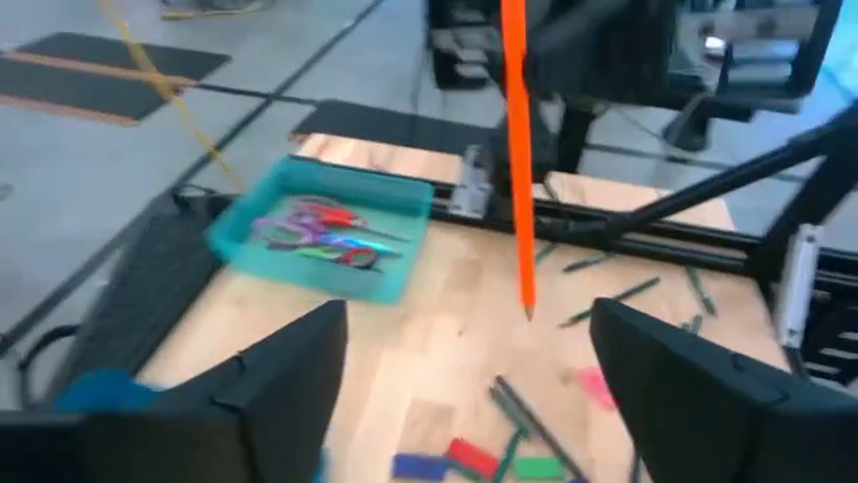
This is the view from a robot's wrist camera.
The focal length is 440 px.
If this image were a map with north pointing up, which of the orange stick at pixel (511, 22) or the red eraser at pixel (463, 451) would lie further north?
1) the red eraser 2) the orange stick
2
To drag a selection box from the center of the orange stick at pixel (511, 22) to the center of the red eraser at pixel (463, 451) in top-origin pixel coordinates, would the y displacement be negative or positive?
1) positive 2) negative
1
